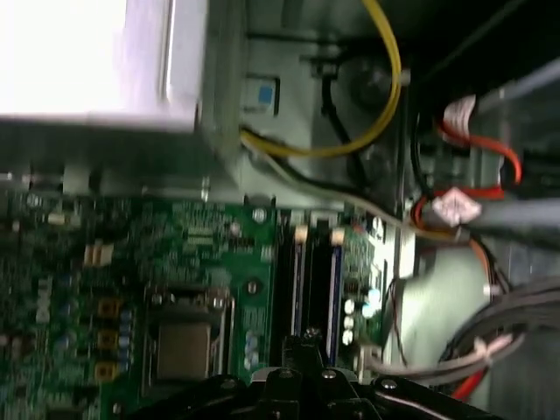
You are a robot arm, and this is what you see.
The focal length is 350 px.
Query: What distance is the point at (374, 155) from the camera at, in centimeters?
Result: I'd estimate 23 cm.
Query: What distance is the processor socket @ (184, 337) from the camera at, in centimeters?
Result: I'd estimate 20 cm.
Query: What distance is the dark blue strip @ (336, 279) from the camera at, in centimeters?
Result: I'd estimate 20 cm.
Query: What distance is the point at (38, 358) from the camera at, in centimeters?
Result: I'd estimate 20 cm.
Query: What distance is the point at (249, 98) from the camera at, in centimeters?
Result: I'd estimate 22 cm.
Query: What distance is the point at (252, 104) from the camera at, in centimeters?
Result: I'd estimate 22 cm.
